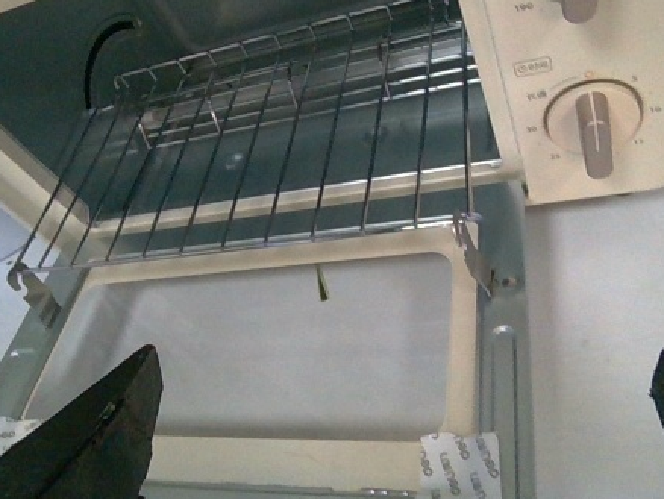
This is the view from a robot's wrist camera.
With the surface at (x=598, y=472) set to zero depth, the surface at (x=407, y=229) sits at 5.6 cm.
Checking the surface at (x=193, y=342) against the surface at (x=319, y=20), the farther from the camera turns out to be the surface at (x=319, y=20).
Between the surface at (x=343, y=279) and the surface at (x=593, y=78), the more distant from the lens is the surface at (x=343, y=279).
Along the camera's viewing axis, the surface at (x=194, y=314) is 35.7 cm out.
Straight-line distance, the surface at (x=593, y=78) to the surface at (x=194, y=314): 24.7 cm.
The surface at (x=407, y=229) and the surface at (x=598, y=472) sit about 12.9 cm from each other.
